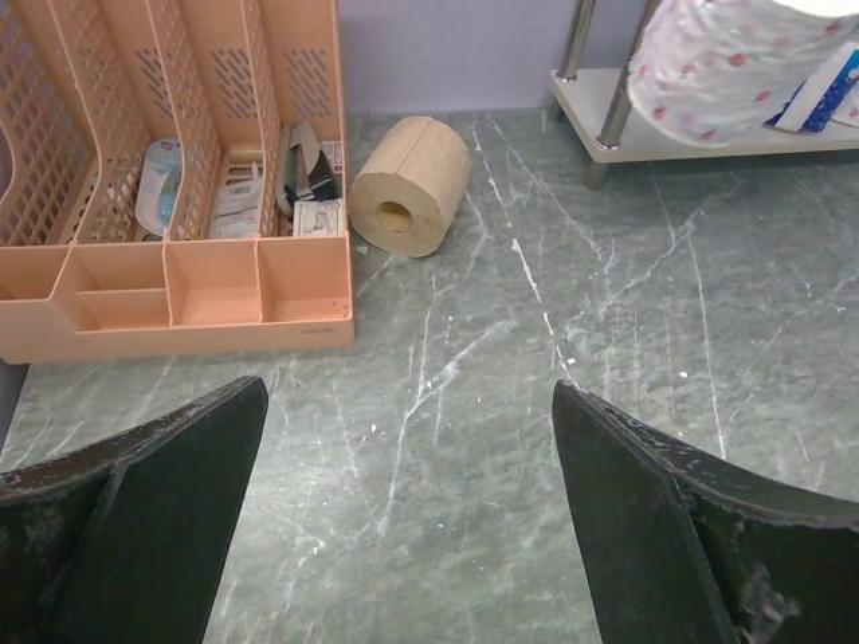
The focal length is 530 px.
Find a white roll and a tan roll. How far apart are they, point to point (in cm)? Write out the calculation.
White roll: pixel (717, 66), depth ≈ 35.4 cm
Tan roll: pixel (407, 193), depth ≈ 52.6 cm
Difference in the image plane ≈ 22.2 cm
Depth difference = 52.6 − 35.4 = 17.2 cm
Total distance = √(difference in the image plane² + depth difference²) = √(22.2² + 17.2²) = 28.1 cm
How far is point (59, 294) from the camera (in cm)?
43.4
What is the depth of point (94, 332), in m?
0.46
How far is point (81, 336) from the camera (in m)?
0.46
